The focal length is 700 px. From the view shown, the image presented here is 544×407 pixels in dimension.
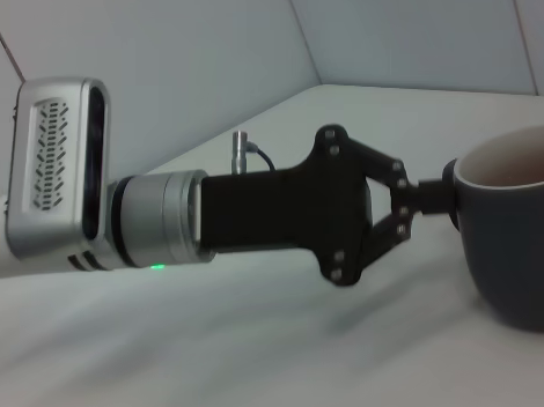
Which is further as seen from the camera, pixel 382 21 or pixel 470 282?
pixel 382 21

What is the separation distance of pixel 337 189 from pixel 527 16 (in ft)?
1.164

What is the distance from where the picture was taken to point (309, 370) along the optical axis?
0.419 m

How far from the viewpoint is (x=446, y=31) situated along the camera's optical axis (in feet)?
2.378

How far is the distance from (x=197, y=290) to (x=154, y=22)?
45.0 centimetres

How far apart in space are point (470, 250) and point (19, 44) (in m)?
0.632

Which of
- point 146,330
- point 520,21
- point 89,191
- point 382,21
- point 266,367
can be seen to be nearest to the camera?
point 89,191

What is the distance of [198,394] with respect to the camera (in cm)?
43.6

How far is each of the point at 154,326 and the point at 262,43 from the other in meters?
0.532

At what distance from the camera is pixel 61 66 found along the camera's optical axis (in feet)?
2.775

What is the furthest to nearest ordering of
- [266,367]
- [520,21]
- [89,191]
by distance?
[520,21] > [266,367] > [89,191]

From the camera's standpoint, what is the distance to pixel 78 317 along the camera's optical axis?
1.955 ft

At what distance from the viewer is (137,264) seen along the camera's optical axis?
0.413 metres

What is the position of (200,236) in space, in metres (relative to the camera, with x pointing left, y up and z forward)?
(0.040, -0.018, 0.390)

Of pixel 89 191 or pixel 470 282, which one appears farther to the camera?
pixel 470 282

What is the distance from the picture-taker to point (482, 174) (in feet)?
1.302

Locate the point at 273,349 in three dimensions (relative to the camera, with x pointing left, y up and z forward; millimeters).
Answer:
(-1, -93, 451)

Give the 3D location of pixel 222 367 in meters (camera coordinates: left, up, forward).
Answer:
(0.032, -0.105, 0.453)

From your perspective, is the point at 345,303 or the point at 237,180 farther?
the point at 345,303

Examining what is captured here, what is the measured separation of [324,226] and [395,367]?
9.1 cm

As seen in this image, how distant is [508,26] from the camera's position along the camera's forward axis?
2.140 feet

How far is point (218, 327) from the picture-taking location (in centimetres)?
49.8

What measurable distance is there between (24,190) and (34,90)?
56 millimetres
